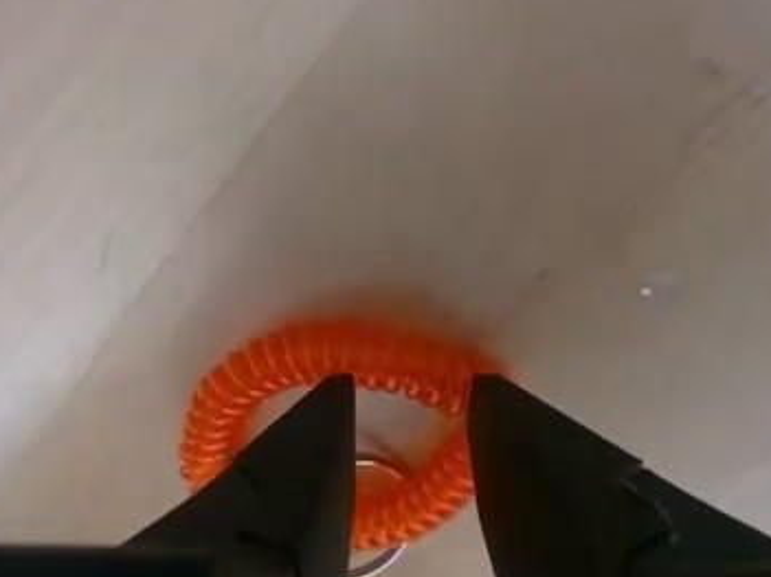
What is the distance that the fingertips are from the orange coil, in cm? 0.7
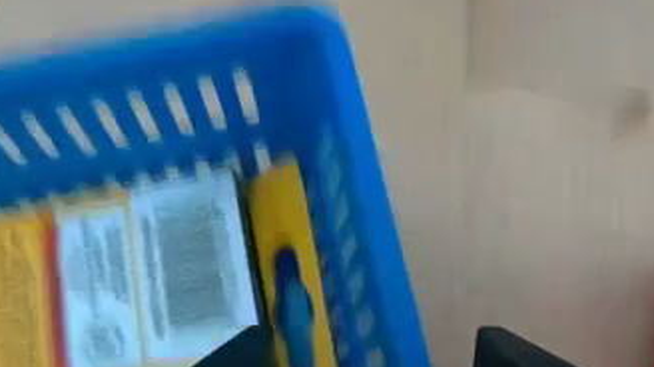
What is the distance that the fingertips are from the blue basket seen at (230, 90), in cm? 5.7
